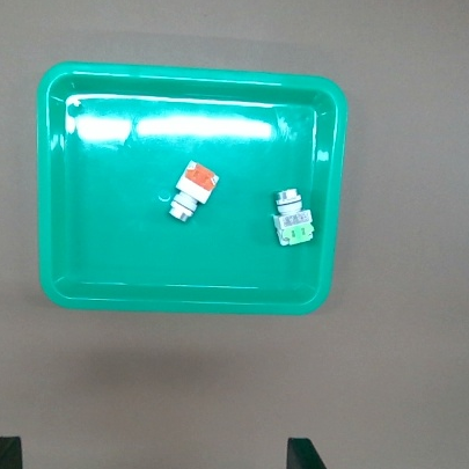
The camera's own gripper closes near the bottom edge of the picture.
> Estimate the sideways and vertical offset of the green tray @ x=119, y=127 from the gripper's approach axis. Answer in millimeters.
The gripper should go 63 millimeters left and 201 millimeters up.
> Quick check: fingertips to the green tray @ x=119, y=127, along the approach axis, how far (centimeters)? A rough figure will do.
Looks like 36 centimeters.
